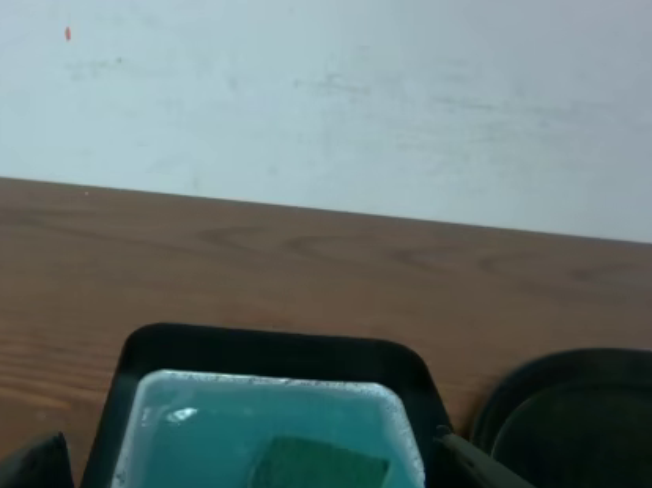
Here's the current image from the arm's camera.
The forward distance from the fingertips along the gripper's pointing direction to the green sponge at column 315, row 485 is 11 centimeters.
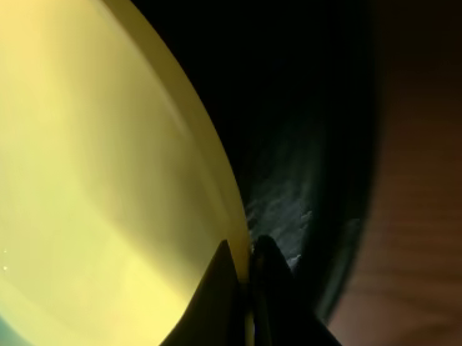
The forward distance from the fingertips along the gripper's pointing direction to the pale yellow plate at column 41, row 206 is 2 centimeters.
